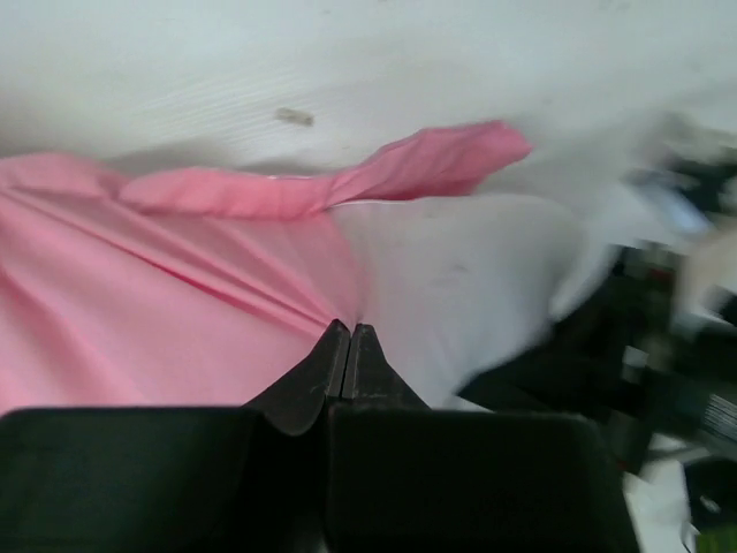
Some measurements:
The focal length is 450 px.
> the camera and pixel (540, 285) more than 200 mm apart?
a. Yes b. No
a. Yes
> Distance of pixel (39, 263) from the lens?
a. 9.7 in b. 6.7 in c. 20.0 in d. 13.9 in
d. 13.9 in
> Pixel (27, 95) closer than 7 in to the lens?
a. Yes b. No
b. No
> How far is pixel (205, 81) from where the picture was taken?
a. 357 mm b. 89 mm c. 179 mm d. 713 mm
a. 357 mm
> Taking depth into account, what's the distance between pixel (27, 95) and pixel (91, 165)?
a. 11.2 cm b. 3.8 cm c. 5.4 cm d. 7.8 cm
d. 7.8 cm
